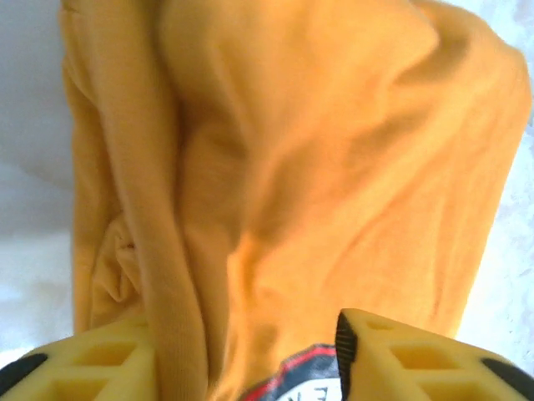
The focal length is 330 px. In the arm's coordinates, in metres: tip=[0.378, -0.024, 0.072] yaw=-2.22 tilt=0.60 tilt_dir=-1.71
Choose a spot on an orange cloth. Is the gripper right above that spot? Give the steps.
Orange cloth: at (292, 162)
Spot straight below the gripper: (222, 285)
Error right in the picture ≈ 0.034 m
Error up in the picture ≈ 0.043 m
Picture right, in the arm's axes = (cos(yaw), sin(yaw)) = (cos(-2.22), sin(-2.22)) = (-0.605, -0.797)
Picture up, in the arm's axes = (-sin(yaw), cos(yaw)) = (0.797, -0.605)
Move = error right · picture right + error up · picture up = 0.034 · (-0.605, -0.797) + 0.043 · (0.797, -0.605) = (0.014, -0.053) m
Target = tip + move = (0.378, -0.024) + (0.014, -0.053) = (0.392, -0.077) m
Length of the move = √(0.014² + (-0.053)²) = 0.055 m
Lined up (within 0.02 m)? 0.055 ≥ 0.02, so no
